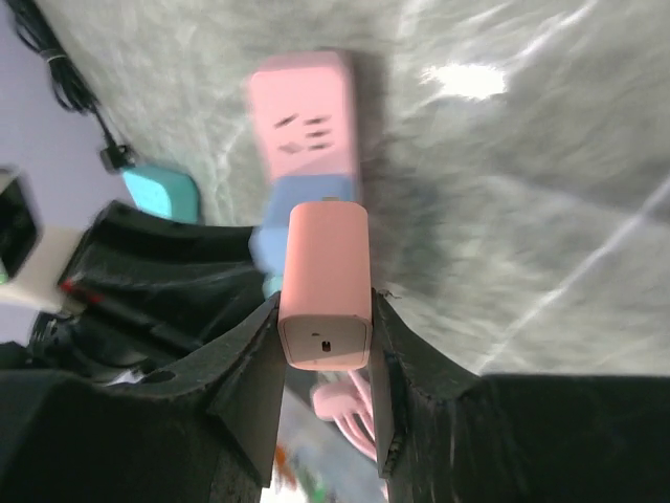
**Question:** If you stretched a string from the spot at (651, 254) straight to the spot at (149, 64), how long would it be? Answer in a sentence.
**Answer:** The real-world distance between the spot at (651, 254) and the spot at (149, 64) is approximately 15.1 inches.

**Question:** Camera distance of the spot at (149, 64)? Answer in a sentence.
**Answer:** In this image, the depth of the spot at (149, 64) is roughly 13.9 inches.

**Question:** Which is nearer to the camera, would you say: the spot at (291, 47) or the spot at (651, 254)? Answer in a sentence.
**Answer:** Measured from the camera, the closer of the spot at (291, 47) and the spot at (651, 254) is the spot at (651, 254).

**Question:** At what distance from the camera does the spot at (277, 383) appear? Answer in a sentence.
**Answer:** The distance from the camera to the spot at (277, 383) is 5.1 inches.

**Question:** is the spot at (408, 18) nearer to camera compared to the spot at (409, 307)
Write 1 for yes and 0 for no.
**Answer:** 1

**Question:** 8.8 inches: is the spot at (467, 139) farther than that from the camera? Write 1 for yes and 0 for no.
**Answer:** 0

